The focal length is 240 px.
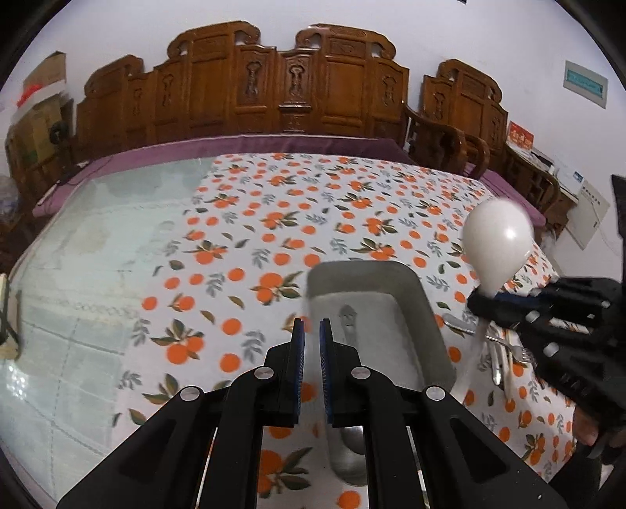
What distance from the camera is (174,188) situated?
1.456 ft

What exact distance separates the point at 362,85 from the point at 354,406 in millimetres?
1353

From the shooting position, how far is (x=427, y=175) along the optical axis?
59.0 centimetres

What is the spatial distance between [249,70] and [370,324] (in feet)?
4.214

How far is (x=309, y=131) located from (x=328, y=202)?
2.863 feet

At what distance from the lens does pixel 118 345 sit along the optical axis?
20.9 cm

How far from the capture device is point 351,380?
77 millimetres

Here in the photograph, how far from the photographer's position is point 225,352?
0.225 metres

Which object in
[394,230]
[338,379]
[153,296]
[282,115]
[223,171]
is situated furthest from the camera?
[282,115]

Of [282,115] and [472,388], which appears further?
[282,115]

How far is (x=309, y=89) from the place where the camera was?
97.3 cm

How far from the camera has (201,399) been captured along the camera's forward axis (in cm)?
6.4

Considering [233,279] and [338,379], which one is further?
[233,279]

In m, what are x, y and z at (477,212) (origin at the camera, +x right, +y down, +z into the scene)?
(0.111, -0.036, 0.131)

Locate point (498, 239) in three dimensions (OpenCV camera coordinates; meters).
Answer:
(0.116, -0.017, 0.117)

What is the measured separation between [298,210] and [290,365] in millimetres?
344

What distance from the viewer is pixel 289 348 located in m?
0.100
